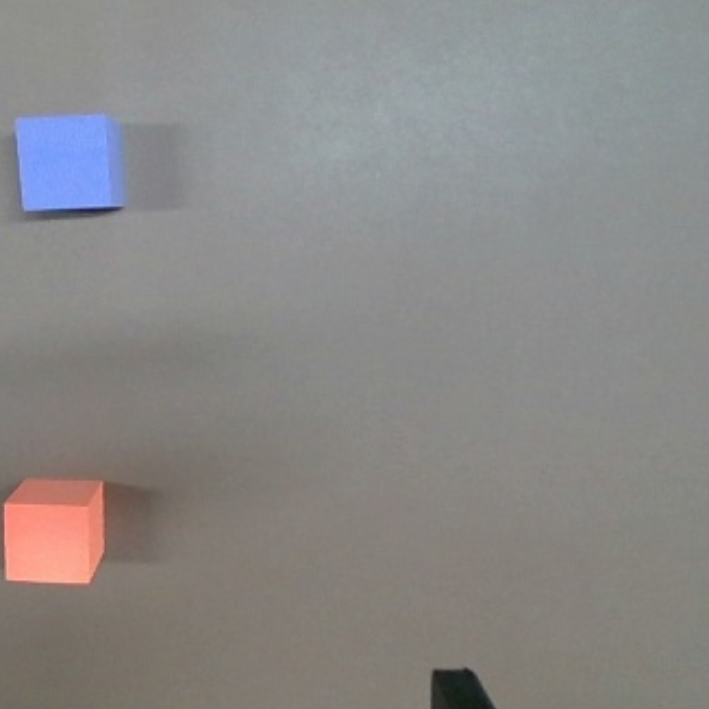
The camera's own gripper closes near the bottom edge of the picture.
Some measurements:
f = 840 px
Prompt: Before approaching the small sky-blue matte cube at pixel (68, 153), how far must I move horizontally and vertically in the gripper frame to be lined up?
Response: left 9.7 cm / up 16.2 cm

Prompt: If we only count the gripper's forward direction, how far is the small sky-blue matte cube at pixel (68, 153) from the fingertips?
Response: ~40.7 cm

